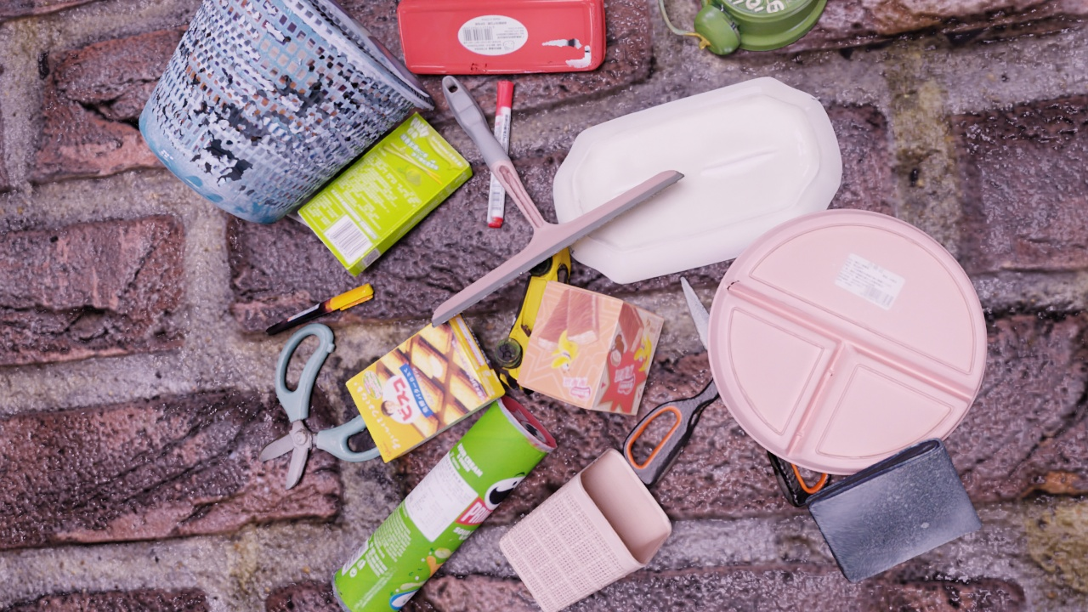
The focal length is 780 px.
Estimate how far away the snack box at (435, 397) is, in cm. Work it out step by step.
Opposite edges: (363, 421), (482, 351)
True size across the view: about 12.7 cm
Apparent size = sqrt((482 - 363)^2 + (421 - 351)^2) = 138 px
Depth = focal length * true size / apparent size = 780 * 12.7 / 138 = 71.8 cm
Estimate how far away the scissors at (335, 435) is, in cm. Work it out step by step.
Opposite edges: (305, 326), (358, 462)
True size across the view: about 14.7 cm
Apparent size = sqrt((358 - 305)^2 + (462 - 326)^2) = 146 px
Depth = focal length * true size / apparent size = 780 * 14.7 / 146 = 78.5 cm
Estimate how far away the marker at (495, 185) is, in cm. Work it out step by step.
Opposite edges: (505, 80), (494, 228)
True size across the view: about 14.6 cm
Apparent size = sqrt((505 - 494)^2 + (228 - 80)^2) = 148 px
Depth = focal length * true size / apparent size = 780 * 14.6 / 148 = 76.9 cm
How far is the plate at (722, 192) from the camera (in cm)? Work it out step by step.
Opposite edges: (557, 219), (837, 139)
True size across the view: about 26.7 cm
Apparent size = sqrt((837 - 557)^2 + (219 - 139)^2) = 291 px
Depth = focal length * true size / apparent size = 780 * 26.7 / 291 = 71.6 cm
